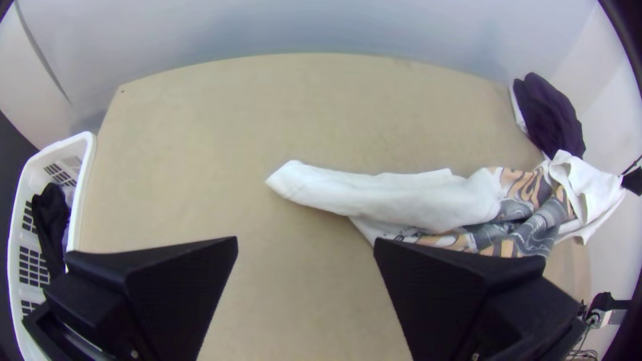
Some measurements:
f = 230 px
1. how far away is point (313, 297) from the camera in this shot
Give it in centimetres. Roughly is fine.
22
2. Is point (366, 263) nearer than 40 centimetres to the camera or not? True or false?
true
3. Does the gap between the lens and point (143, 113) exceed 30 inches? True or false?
false
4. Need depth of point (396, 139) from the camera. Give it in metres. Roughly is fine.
0.31
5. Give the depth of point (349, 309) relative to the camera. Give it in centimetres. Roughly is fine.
21
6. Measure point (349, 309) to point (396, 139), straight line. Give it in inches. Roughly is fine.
9
